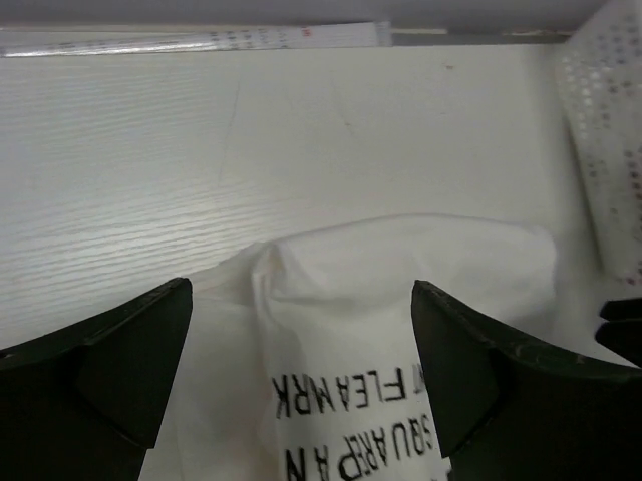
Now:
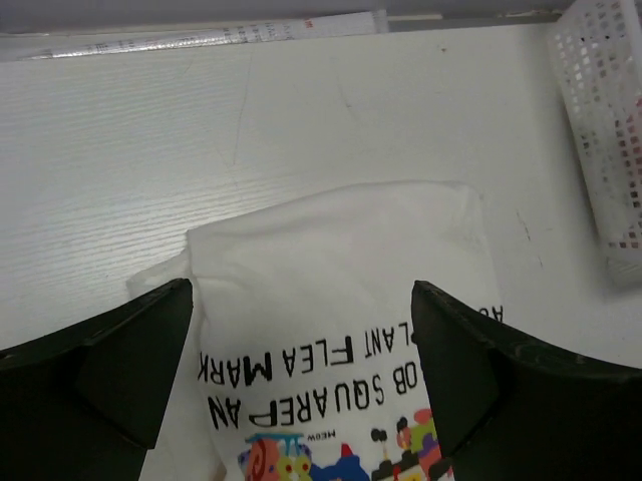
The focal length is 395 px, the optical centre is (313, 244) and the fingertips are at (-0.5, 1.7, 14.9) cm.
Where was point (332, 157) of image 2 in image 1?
[329, 182]
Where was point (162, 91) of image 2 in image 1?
[138, 101]
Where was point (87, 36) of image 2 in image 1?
[50, 34]
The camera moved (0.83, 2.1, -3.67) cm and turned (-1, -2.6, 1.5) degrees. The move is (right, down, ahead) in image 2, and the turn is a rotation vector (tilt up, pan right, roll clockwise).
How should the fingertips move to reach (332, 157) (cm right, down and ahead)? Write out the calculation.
Match in image 1: (329, 182)
Lens distortion: small
Corrected for the turn = (329, 182) rotated by (1, 2.6, -1.5) degrees = (345, 174)
Disparity in y = 174 − 157 = 17 px
Pixels from centre = 174 − 244 = -70 px
Depth = (focal length × move down − pixels from centre × move ahead) ÷ disparity = (395 × 2.1 − (-70) × (-3.67)) ÷ 17 = (829.5 − 256.9) ÷ 17 = 572.6 ÷ 17 = 33.7 cm
Right of the camera = (x − centre x) × depth ÷ focal length = (332 − 313) × 33.7 ÷ 395 = 1.6 cm
Down from the camera = (y − centre y) × depth ÷ focal length = (157 − 244) × 33.7 ÷ 395 = -7.4 cm
From the fingertips = (right, down, depth) − fingertips = (1.6, -7.4, 33.7) − (-0.5, 1.7, 14.9) = (2.1, -9.1, 18.8) cm
Is that point where the fingertips would close? no
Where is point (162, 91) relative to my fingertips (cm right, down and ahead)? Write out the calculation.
Match in image 1: (138, 101)
Lens distortion: small, but the shift is too small to rely on once the turn is undone
Estimated depth ≈ 29.8 cm
Right of the camera = (x − centre x) × depth ÷ focal length = (162 − 313) × 29.8 ÷ 395 = -11.4 cm
Down from the camera = (y − centre y) × depth ÷ focal length = (91 − 244) × 29.8 ÷ 395 = -11.5 cm
From the fingertips = (right, down, depth) − fingertips = (-11.4, -11.5, 29.8) − (-0.5, 1.7, 14.9) = (-10.9, -13.2, 14.9) cm
Is that point where the fingertips would close? no
